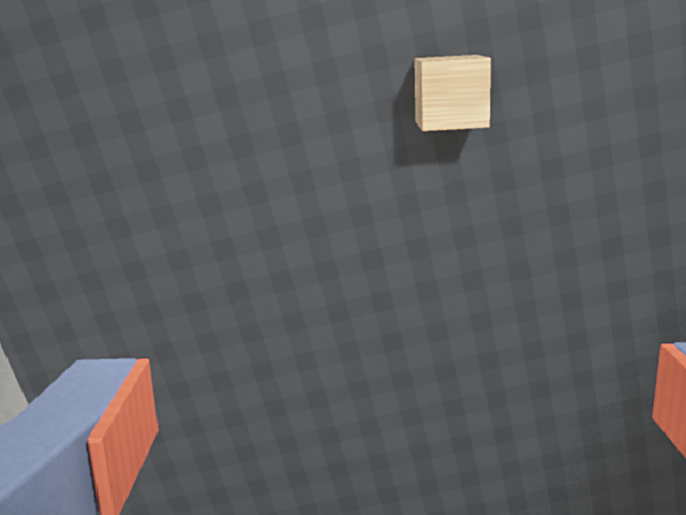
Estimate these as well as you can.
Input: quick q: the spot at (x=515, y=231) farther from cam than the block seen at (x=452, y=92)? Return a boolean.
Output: True
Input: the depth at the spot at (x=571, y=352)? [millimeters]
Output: ~406mm.
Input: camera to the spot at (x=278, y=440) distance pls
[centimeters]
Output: ~42.4cm.
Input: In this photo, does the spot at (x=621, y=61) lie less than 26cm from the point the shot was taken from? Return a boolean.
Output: False
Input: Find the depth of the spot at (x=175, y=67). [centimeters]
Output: ~34.9cm.
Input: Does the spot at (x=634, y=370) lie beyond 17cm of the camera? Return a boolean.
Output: True
